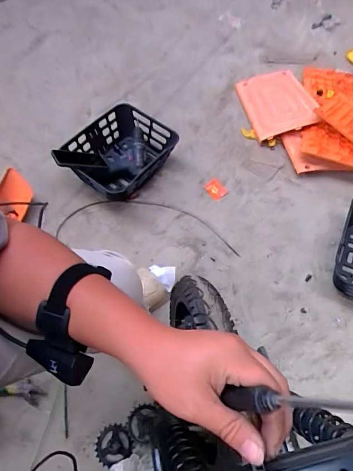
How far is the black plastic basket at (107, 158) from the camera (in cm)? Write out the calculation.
Edges: (51, 154), (178, 136)
Physical size ≈ 41.0 cm
Size in pixels = √((178 - 51)² + (154 - 136)²) = 128 px
Focal length ≈ 350 px
Depth = focal length × physical size / size in pixels = 350 × 41.0 / 128 = 112.1 cm
